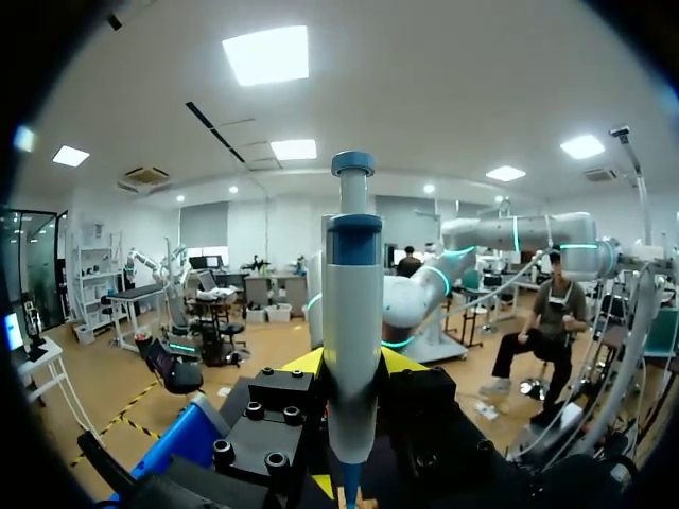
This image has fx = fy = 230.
the spot at [290, 129] camera distance (m): 2.25
the spot at [359, 115] depth from viewpoint (m): 2.02
more remote of the spot at [183, 361] and the spot at [465, 339]: spot at [465, 339]
the spot at [241, 373] vs the spot at [324, 148] closest: spot at [241, 373]
